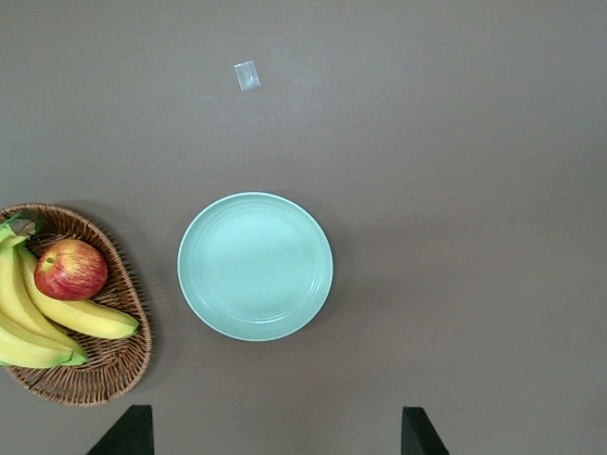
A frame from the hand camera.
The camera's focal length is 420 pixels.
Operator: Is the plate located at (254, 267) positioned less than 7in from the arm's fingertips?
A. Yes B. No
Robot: B. No
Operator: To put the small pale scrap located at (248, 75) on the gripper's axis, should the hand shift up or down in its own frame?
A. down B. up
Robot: B. up
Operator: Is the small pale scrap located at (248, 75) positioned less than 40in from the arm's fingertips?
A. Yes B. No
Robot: A. Yes
